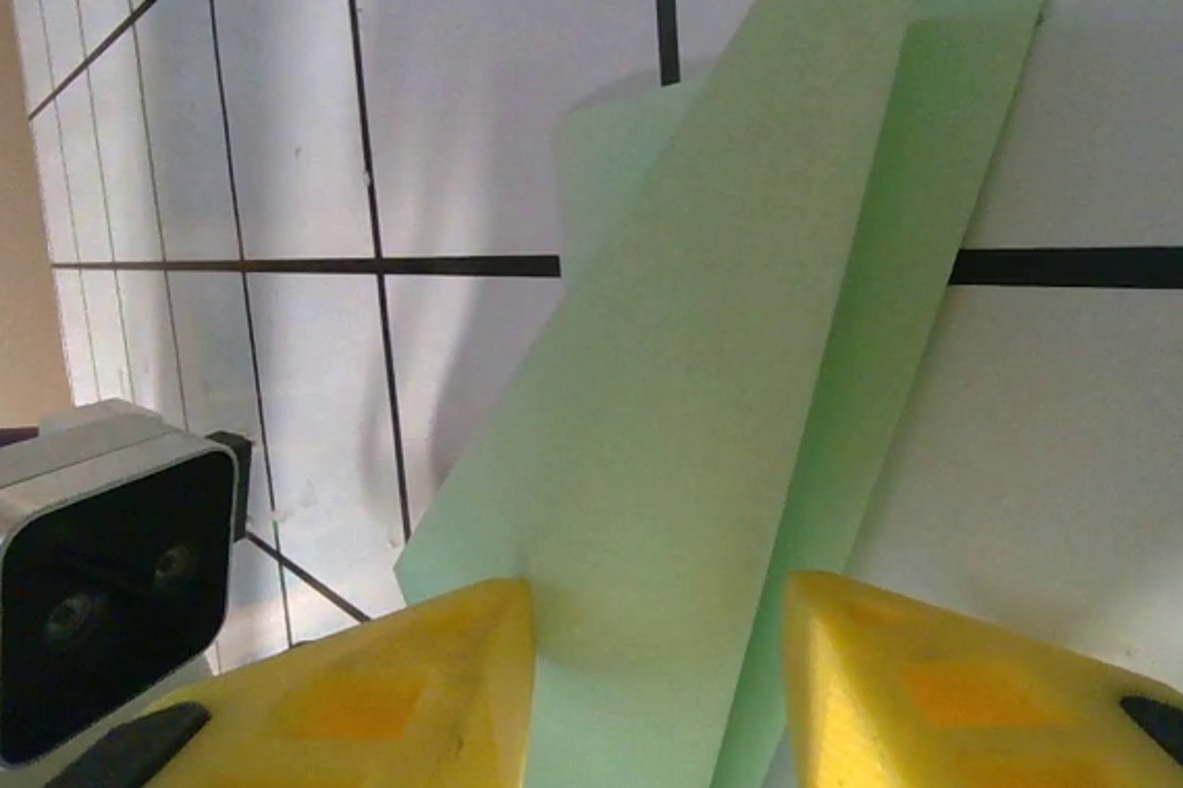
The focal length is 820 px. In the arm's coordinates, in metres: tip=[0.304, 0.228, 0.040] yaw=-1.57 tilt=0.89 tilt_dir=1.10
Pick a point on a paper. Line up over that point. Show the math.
Paper: pixel (624, 475)
Where the gripper would land: (653, 619)
Gap right in the image: about -0.002 m
Gap up in the image: about 0.017 m
Image right, in the arm's axes = (cos(yaw), sin(yaw)) = (cos(-1.57), sin(-1.57)) = (0.001, -1.000)
Image up, in the arm's axes = (-sin(yaw), cos(yaw)) = (1.000, 0.001)
Move = gap right * image right + gap up * image up = -0.002 * (0.001, -1.000) + 0.017 * (1.000, 0.001) = (0.017, 0.002) m
New position = tip + move = (0.304, 0.228) + (0.017, 0.002) = (0.321, 0.230) m
Length of the move = sqrt(0.017^2 + 0.002^2) = 0.017 m
Lined up to begin with (within 0.02 m)? 0.017 < 0.02, so yes
